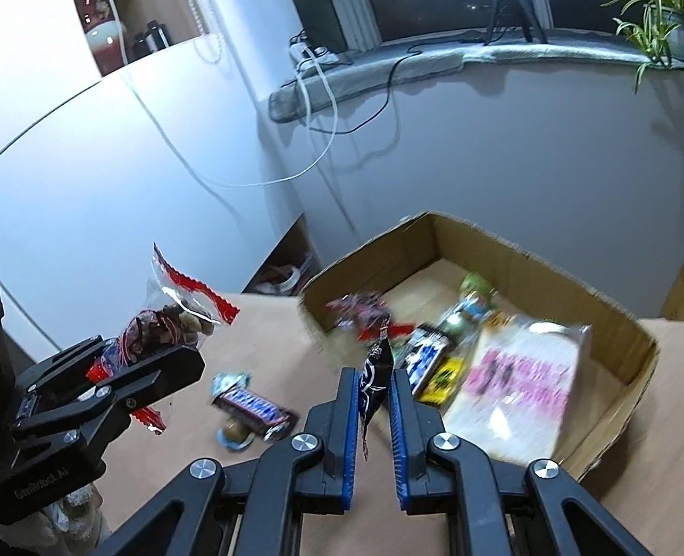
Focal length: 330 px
Operator: Which is nearer to us in this shot, the point at [647, 214] or the point at [168, 448]?
Robot: point at [168, 448]
Operator: Say the depth of the point at [473, 131]. (in inches)
Robot: 20.6
Operator: How far off is the point at [271, 149] from whoever took this picture in inches?
Robot: 28.7
Operator: Find the distance between the point at [647, 214] and the point at [271, 149]. (in inches)
Robot: 33.3
Operator: What margin of depth does the point at [609, 298] have over the point at [215, 455] in inches?
Robot: 13.0
